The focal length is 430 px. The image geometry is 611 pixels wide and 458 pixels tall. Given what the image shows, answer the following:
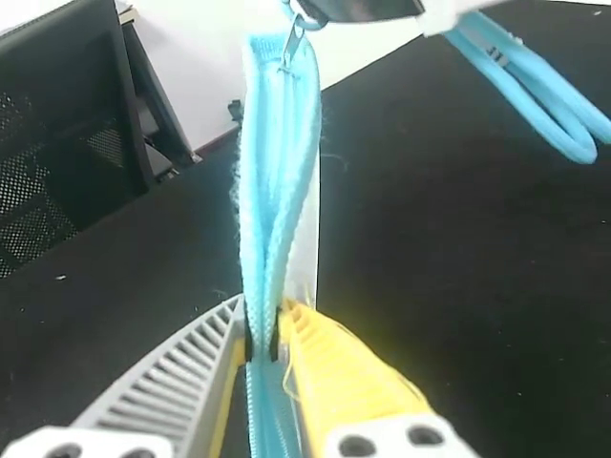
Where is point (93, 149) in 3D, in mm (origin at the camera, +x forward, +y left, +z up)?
(644, 298, 109)

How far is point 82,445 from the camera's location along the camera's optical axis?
0.068 metres

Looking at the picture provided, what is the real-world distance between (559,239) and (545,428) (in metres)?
0.144

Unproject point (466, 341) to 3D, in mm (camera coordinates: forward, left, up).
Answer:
(288, -113, -78)

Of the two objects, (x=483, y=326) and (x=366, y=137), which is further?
(x=366, y=137)

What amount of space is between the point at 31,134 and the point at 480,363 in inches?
23.86

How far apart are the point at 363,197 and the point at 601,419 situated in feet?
0.809

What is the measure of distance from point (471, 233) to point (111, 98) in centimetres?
52.9

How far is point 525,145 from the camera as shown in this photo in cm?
40.4

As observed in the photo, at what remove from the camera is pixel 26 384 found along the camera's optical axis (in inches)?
14.44

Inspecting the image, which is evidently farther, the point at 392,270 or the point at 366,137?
the point at 366,137

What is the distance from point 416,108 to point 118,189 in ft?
1.549

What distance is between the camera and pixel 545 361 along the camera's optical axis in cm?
26.4

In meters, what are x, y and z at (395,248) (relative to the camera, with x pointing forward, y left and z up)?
(0.359, -0.083, -0.021)

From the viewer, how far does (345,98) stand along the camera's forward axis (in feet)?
1.840

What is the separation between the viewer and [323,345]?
102 millimetres

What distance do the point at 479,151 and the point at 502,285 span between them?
6.20 inches

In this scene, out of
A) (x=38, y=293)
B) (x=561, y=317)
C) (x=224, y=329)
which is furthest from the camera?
(x=38, y=293)

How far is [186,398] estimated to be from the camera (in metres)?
0.086

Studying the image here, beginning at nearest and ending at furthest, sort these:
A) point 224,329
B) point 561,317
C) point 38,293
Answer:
point 224,329 → point 561,317 → point 38,293

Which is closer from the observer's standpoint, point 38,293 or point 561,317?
point 561,317

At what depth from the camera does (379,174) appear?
43.3 centimetres

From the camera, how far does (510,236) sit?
0.337m
